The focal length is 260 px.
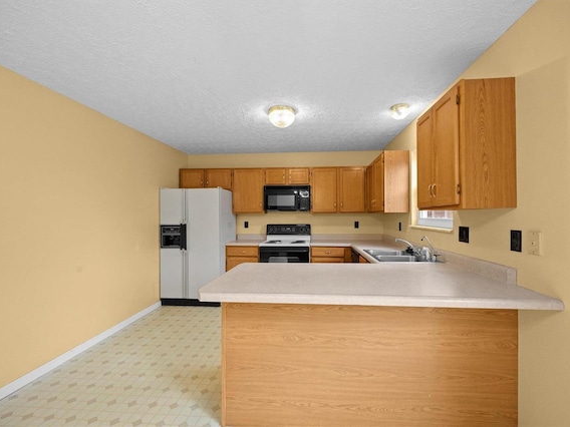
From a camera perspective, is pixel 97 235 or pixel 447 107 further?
pixel 97 235

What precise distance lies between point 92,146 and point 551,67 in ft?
11.8

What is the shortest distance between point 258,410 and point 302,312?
0.63m

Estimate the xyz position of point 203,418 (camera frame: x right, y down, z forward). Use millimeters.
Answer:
(-512, 1302, 1708)

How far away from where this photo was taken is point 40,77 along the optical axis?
85.1 inches

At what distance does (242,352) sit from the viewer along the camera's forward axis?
155 cm

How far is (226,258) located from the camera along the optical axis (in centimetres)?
407

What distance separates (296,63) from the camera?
6.08ft

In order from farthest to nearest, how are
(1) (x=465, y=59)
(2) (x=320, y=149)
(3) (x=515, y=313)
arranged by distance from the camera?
(2) (x=320, y=149)
(1) (x=465, y=59)
(3) (x=515, y=313)

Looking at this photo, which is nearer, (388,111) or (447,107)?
(447,107)

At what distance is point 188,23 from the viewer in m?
1.49

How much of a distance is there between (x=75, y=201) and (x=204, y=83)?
5.51 feet

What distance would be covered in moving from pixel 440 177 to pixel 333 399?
147 cm

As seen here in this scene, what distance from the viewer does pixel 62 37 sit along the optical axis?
5.42ft

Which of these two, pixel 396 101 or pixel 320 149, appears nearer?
pixel 396 101

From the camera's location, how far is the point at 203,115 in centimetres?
288

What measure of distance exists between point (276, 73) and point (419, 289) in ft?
5.77

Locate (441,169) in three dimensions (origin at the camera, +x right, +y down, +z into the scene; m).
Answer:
(0.98, -0.27, 1.60)

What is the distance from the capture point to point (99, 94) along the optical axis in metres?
2.45

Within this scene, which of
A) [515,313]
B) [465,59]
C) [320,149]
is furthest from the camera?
[320,149]

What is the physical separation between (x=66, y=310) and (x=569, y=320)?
3523mm

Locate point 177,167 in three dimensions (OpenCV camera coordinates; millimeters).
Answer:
(-1755, -753, 4451)

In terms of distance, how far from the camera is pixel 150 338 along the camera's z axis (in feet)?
9.47
